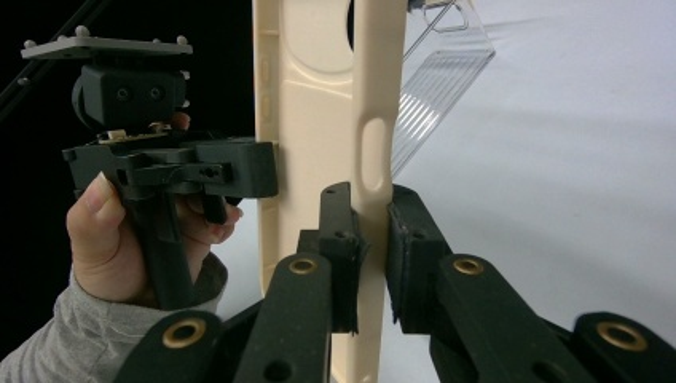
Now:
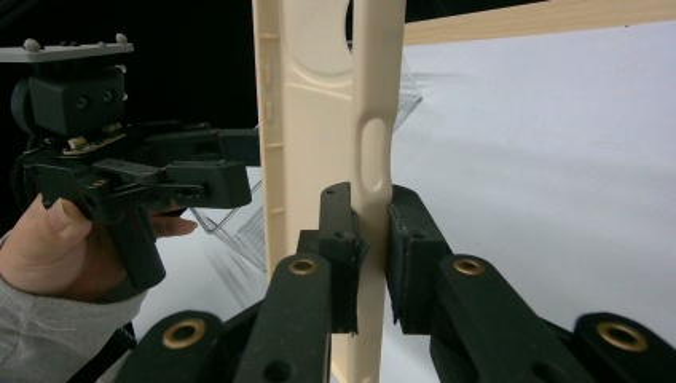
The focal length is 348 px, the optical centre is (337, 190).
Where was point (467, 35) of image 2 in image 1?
out of view
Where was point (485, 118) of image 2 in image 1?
[578, 67]
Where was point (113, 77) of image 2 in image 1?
moved
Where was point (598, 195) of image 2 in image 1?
out of view
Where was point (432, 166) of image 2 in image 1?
[511, 129]
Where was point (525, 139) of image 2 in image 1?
[635, 87]
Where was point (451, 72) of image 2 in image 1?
[531, 17]
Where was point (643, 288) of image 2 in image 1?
out of view
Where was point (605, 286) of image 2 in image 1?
out of view
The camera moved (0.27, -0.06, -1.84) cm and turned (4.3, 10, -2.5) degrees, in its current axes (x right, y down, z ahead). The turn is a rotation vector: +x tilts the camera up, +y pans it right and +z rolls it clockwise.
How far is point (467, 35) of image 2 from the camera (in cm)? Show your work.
In image 1: out of view, so can't triangulate
Depth by eye: about 45.0 cm
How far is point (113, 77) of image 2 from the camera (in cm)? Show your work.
In image 1: it moved, so can't triangulate
Depth by eye: about 22.3 cm
